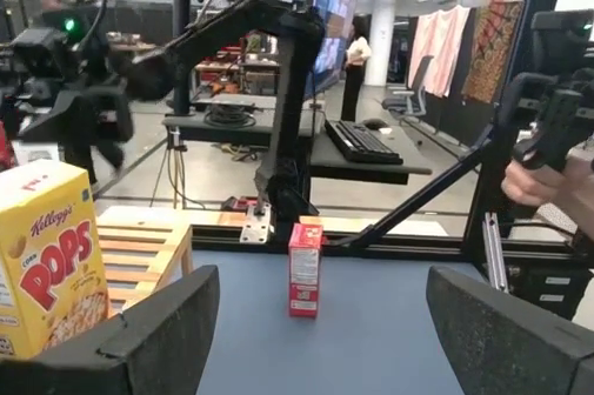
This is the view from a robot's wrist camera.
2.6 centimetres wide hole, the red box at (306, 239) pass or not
No
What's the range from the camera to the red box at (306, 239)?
52.3 centimetres
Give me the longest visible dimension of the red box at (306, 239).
13.2 centimetres
